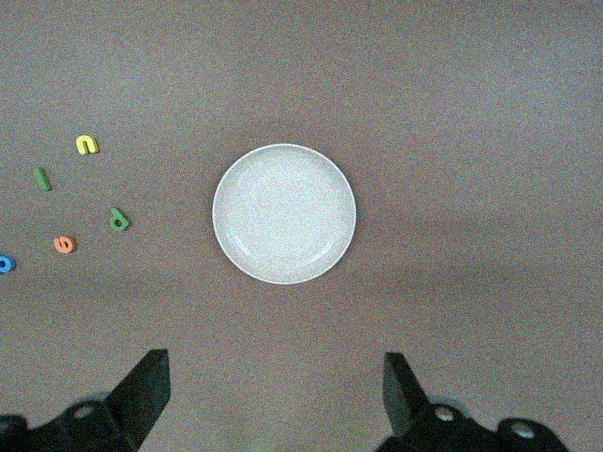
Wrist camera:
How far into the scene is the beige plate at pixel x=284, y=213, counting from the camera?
Around 524 mm
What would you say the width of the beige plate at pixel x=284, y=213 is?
Around 199 mm
